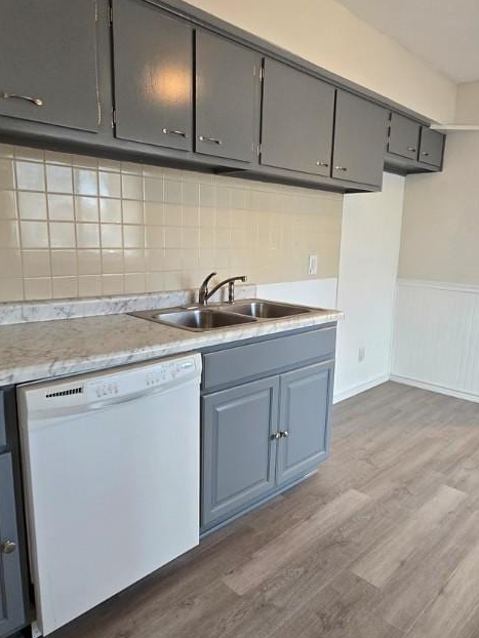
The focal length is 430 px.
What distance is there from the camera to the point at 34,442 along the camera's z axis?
1236 millimetres

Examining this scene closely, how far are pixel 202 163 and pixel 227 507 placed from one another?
1.56 m

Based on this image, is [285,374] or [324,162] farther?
[324,162]

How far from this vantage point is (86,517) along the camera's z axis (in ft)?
4.52

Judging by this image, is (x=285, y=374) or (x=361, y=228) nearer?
(x=285, y=374)

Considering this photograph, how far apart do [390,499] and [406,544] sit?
337 millimetres

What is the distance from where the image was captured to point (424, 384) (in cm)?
390

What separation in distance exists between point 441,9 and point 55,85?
214cm

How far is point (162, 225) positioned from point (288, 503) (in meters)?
1.55

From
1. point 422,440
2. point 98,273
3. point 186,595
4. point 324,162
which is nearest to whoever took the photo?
point 186,595

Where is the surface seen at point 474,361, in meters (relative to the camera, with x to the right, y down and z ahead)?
(1.98, 0.36, 3.58)

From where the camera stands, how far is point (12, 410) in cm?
123

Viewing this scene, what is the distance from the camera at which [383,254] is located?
3734 millimetres

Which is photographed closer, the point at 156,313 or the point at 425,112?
the point at 156,313

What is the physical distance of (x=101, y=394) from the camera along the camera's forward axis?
1.33m

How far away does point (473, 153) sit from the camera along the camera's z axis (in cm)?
344

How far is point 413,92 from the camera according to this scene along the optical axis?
9.77 ft

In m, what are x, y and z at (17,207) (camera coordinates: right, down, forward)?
(-0.86, -0.43, 1.70)

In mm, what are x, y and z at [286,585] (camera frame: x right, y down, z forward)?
(185, 1042, 1671)

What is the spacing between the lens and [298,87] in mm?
2250

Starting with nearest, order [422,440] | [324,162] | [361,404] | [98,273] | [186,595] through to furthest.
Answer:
[186,595] → [98,273] → [324,162] → [422,440] → [361,404]

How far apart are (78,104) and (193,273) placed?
3.30 feet

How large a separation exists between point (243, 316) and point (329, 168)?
3.57ft
